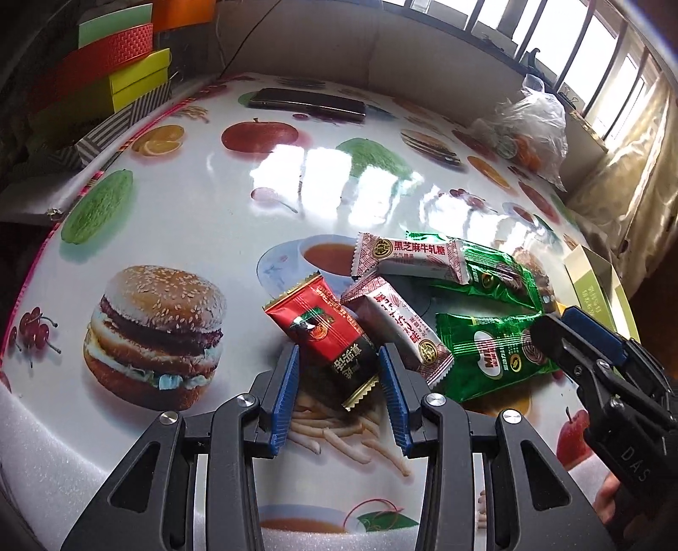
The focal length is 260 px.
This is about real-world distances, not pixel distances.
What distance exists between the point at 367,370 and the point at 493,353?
0.281 feet

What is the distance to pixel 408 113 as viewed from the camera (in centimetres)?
37.9

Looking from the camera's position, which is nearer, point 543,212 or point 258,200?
point 258,200

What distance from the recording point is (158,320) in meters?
0.118

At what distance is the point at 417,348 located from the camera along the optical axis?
12.2 cm

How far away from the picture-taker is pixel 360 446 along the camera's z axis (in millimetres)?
110

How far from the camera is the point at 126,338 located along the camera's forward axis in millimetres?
108

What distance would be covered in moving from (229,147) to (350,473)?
273 mm

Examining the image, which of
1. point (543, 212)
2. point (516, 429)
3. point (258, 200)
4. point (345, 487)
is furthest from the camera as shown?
point (543, 212)

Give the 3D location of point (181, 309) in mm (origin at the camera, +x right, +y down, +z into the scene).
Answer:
(-86, 14, 125)

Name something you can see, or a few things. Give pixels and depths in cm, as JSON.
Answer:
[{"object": "table", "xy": [191, 221], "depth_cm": 15.7}, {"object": "green wafer packet", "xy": [496, 276], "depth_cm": 17.2}]

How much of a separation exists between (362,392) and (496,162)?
45.2cm

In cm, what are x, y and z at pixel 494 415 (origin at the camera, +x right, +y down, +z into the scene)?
(10.0, 8.3, 12.9)

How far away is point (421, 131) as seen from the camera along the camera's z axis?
33.8 centimetres

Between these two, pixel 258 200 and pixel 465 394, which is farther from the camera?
pixel 258 200

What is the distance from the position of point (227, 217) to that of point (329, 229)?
72 mm

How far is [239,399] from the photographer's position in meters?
0.077

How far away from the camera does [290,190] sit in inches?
7.59
